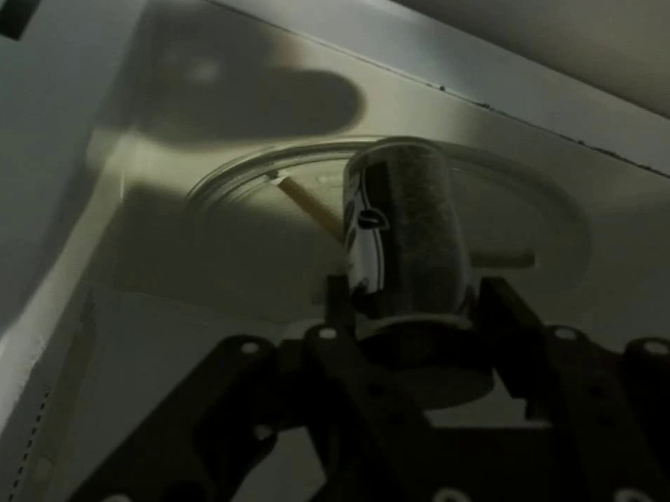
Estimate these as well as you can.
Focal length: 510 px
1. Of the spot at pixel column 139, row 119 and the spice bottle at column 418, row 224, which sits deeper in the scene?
the spot at pixel column 139, row 119
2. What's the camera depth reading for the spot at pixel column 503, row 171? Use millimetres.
roughly 278mm
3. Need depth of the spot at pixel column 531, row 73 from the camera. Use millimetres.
roughly 253mm
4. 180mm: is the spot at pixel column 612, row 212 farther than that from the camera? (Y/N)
Y
